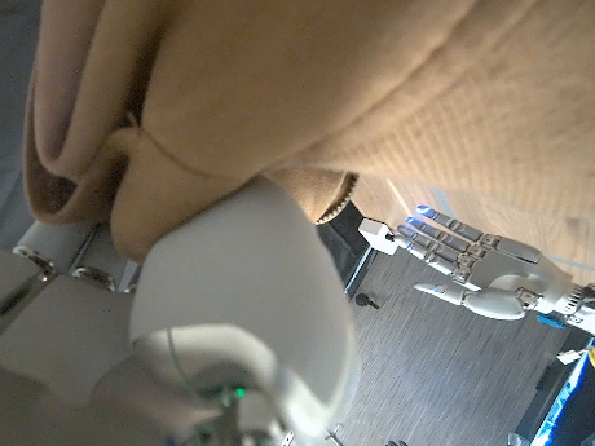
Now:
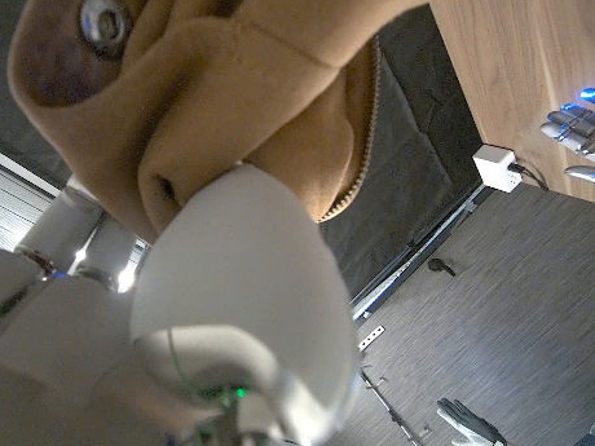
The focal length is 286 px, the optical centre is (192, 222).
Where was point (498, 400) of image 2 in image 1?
[434, 426]
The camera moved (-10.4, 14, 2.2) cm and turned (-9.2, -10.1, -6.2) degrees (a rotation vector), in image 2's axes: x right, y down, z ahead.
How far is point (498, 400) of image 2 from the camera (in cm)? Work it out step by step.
Same point in image 1: (434, 426)
Lens distortion: small, but non-square pixels can throw off triangulation
Depth by eye ≈ 213.7 cm
